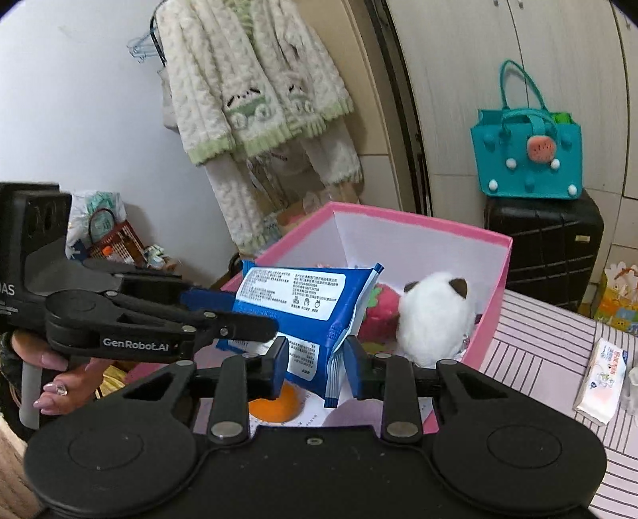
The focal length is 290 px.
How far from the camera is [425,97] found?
28.26 inches

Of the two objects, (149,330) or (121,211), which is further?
(121,211)

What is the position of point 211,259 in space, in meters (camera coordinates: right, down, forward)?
(-0.533, -0.096, 1.479)

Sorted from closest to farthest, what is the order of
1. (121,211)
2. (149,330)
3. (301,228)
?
(149,330) → (301,228) → (121,211)

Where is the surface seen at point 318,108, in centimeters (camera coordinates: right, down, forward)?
(1.5, -55.1, 85.9)

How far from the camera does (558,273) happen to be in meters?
0.61

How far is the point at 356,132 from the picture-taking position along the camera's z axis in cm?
104.2

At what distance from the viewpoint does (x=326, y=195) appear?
1.07 metres

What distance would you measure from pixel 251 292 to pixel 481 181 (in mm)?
692

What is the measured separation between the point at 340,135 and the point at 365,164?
169 millimetres

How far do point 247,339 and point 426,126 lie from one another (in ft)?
2.87

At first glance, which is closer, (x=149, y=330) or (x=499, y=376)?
(x=149, y=330)

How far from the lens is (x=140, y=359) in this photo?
0.12 m

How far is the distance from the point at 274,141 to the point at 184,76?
1.065 ft

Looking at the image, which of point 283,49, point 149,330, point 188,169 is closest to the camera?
point 149,330

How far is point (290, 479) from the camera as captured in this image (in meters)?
0.04

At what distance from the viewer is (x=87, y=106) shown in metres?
0.81

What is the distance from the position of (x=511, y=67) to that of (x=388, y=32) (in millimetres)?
375

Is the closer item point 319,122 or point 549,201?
point 549,201

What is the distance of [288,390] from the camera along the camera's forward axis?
0.832 feet

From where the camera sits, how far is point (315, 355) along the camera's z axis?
156 millimetres

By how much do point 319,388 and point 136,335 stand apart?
97mm

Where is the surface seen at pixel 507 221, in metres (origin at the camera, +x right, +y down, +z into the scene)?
(0.489, -0.142, 0.627)
